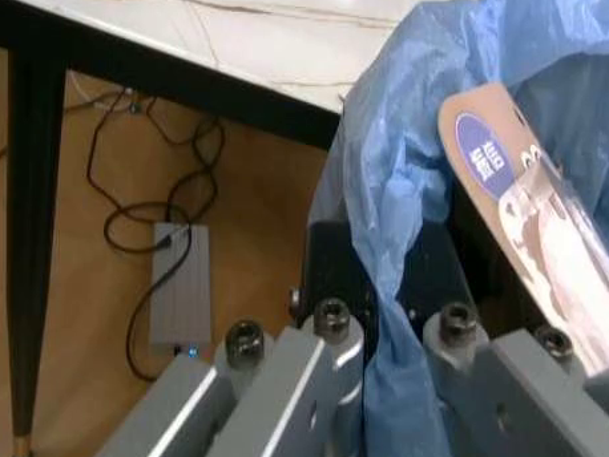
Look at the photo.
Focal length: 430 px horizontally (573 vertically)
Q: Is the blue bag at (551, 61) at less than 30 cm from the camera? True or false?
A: true
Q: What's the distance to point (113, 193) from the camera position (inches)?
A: approximately 45.1 in
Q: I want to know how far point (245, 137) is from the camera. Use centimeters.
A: approximately 139.1 cm
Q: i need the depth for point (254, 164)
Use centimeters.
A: approximately 135.4 cm
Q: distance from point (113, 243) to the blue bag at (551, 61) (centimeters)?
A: approximately 108.0 cm
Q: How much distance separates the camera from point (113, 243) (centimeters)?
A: approximately 108.2 cm
